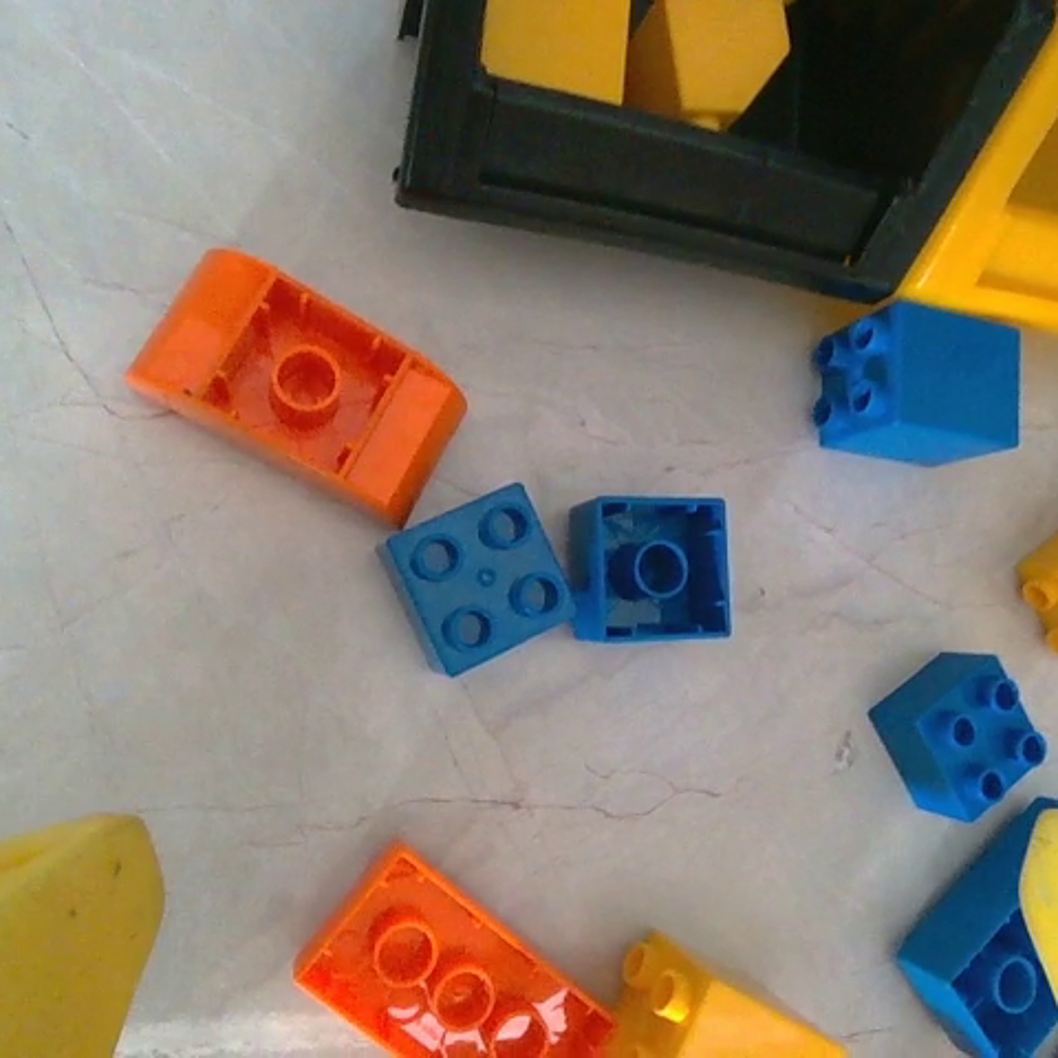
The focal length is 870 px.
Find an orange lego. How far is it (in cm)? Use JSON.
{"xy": [265, 362], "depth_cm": 17.0}
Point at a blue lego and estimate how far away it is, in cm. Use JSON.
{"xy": [920, 384], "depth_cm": 20.9}
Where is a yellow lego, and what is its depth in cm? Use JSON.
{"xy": [675, 1012], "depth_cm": 17.7}
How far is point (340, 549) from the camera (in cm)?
19.0
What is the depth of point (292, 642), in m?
0.184
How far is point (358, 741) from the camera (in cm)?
18.7
